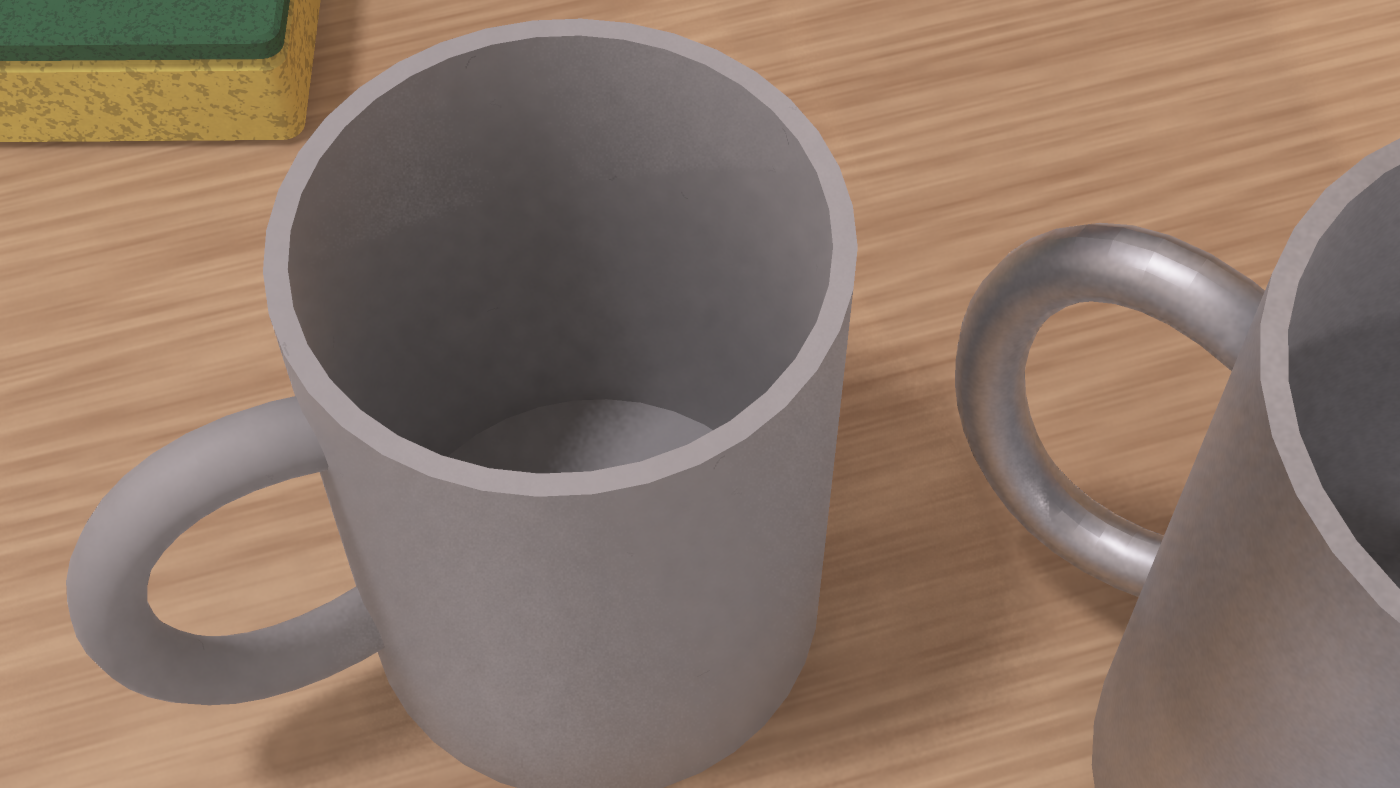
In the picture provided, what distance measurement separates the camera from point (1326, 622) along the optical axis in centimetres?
21.0

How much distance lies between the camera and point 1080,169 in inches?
14.55

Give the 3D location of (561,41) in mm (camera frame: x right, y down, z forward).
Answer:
(-18, -47, 263)

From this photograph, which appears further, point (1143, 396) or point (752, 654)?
point (1143, 396)

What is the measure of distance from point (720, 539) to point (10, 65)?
18.2 cm

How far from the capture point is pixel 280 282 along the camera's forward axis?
241mm

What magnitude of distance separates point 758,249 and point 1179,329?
0.07m

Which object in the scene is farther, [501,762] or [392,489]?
[501,762]

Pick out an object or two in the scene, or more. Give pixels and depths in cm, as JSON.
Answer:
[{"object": "mug", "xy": [1253, 526], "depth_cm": 22.0}]

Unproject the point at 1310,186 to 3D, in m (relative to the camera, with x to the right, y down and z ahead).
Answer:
(0.113, -0.038, 0.367)

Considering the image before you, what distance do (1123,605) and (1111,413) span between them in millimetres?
37

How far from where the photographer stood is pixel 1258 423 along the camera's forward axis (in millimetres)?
215

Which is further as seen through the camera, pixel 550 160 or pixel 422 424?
pixel 422 424

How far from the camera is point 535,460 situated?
331 mm

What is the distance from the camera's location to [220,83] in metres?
0.36

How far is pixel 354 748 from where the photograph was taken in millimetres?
308

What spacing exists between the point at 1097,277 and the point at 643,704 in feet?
0.28

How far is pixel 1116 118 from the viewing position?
1.234 ft
